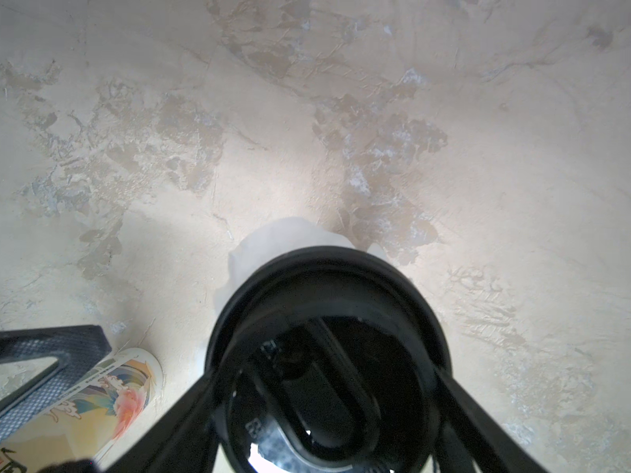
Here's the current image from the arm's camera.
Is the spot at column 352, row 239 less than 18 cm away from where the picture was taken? No
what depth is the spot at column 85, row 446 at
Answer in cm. ~21.1 cm
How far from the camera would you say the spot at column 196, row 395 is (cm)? ~8.0 cm
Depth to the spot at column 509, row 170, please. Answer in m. ~0.247 m
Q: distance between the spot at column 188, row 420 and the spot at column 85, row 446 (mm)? ~223 mm
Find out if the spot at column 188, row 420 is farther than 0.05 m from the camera Yes
